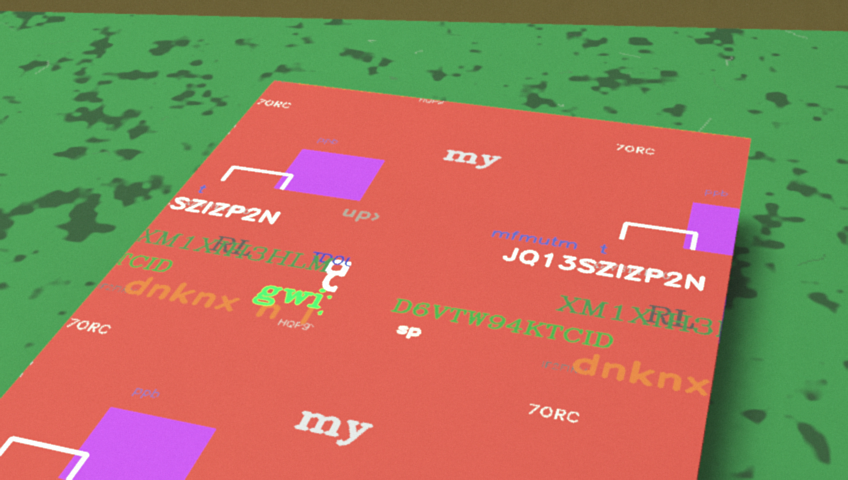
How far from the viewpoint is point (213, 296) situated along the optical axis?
0.746ft

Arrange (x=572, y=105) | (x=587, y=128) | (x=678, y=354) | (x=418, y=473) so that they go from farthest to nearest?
(x=572, y=105)
(x=587, y=128)
(x=678, y=354)
(x=418, y=473)

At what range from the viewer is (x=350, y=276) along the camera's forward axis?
0.759 feet

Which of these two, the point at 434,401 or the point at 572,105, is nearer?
the point at 434,401

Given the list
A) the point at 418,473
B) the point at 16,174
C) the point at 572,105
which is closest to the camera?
the point at 418,473

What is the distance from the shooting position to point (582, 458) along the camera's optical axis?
19.0cm

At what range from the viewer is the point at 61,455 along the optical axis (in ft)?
0.636

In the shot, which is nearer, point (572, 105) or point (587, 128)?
point (587, 128)

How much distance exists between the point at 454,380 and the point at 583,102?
0.489ft

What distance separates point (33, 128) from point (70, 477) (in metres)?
0.167

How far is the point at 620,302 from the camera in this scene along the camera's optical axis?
0.222m

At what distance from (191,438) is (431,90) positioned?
17.1 centimetres

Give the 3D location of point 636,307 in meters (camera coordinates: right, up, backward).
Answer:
(0.040, -0.013, -0.221)

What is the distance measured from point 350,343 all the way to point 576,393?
0.042m

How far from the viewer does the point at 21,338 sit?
25.7 cm

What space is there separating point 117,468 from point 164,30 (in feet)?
0.722

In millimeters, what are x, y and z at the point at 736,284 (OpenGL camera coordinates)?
(70, -10, -265)

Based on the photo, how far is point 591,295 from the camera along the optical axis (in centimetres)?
22.4

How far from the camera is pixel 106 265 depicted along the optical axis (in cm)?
27.8

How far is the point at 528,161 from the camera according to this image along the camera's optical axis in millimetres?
264

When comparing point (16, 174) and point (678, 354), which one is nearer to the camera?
point (678, 354)

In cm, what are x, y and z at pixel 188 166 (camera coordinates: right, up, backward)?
(-6.2, 1.9, -31.3)
